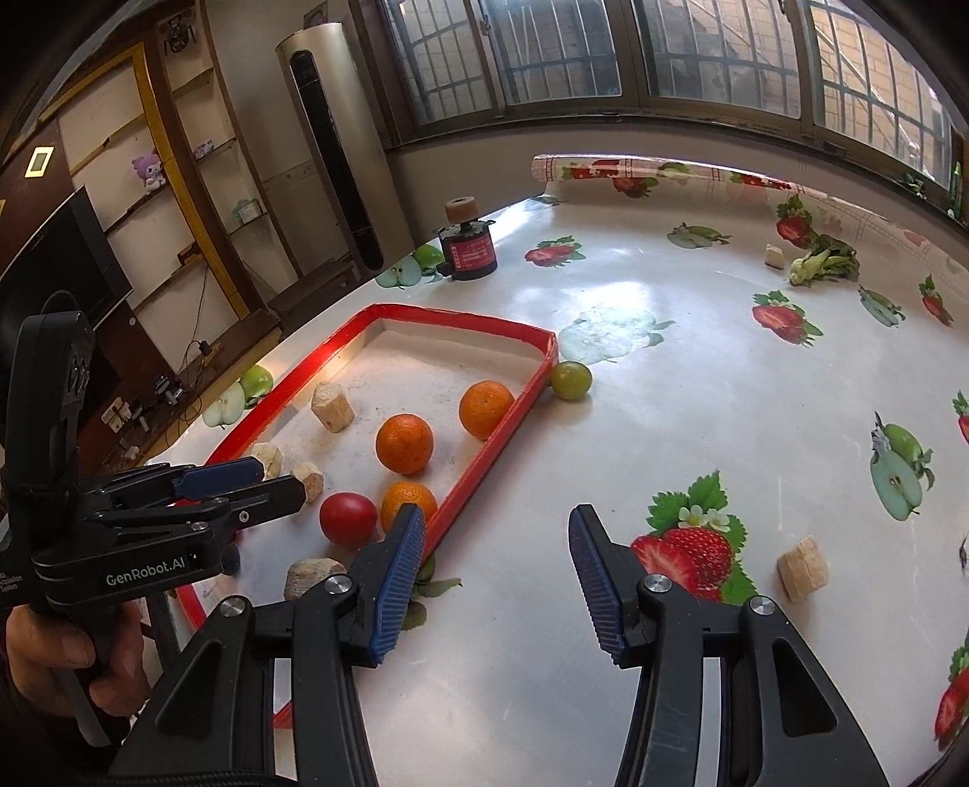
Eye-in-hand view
[INFO] depth to the tabletop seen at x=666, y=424: 218 mm
[INFO] estimated width of the green fruit: 27 mm
[INFO] the green fruit seen at x=571, y=381 to the tabletop dist: 68 mm
